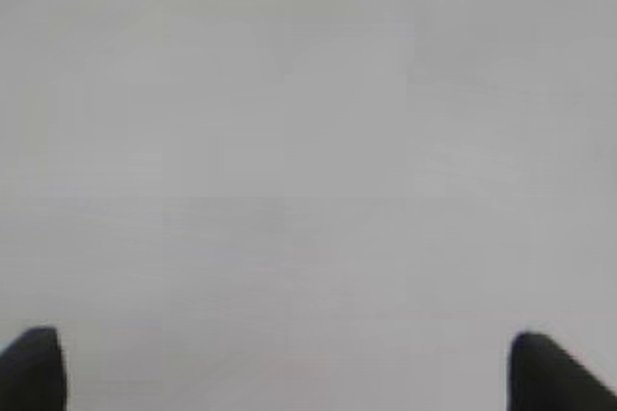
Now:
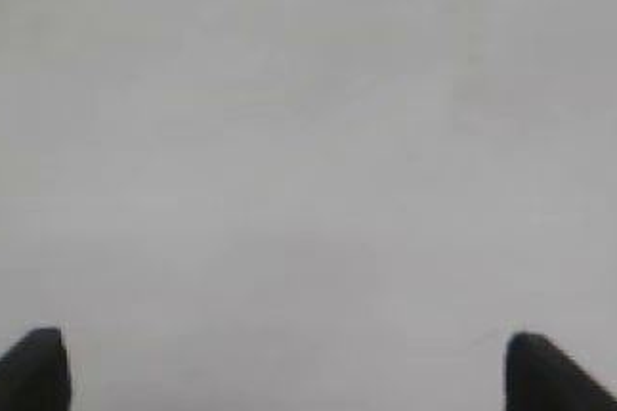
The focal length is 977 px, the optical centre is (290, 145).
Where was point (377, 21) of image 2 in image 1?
out of view
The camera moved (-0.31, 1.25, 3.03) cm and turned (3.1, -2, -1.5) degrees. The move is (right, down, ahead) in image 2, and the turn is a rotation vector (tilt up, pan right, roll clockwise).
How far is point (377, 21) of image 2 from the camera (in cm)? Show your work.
Same point in image 1: out of view, so can't triangulate
Depth ≈ 48.6 cm
